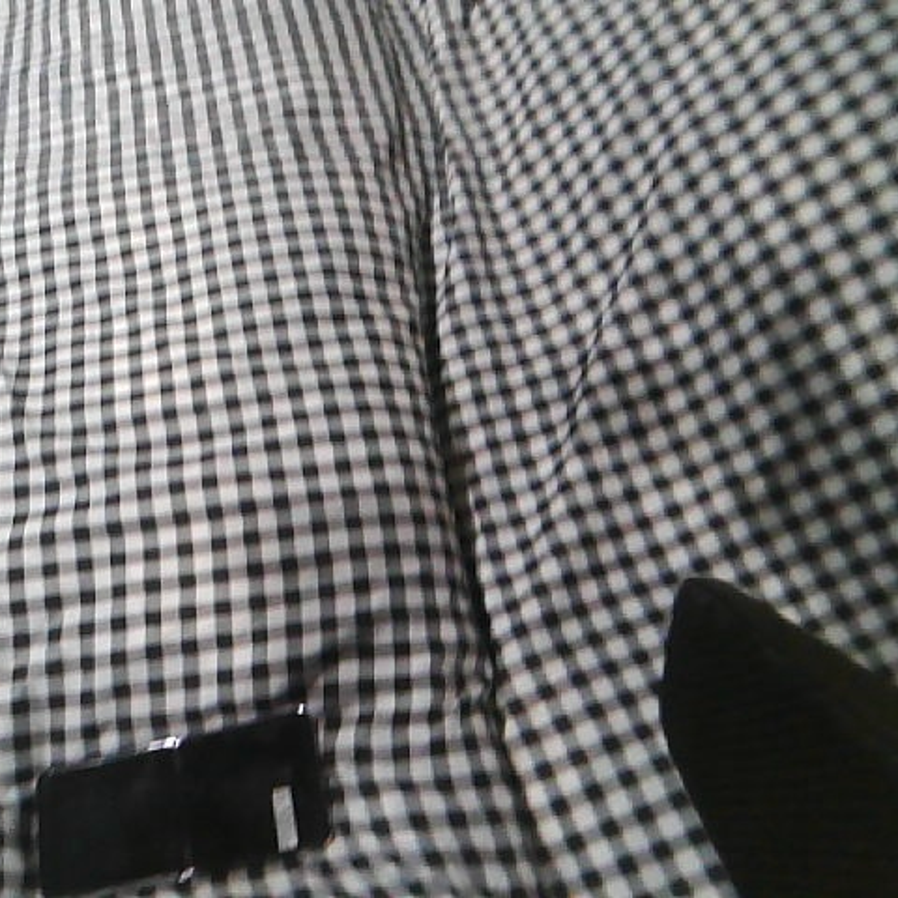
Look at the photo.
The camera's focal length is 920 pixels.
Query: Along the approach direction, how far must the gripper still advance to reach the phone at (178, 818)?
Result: 28.3 centimetres
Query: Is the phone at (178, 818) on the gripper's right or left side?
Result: left
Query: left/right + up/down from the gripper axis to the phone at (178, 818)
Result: 8.1 centimetres to the left / 30.5 centimetres down
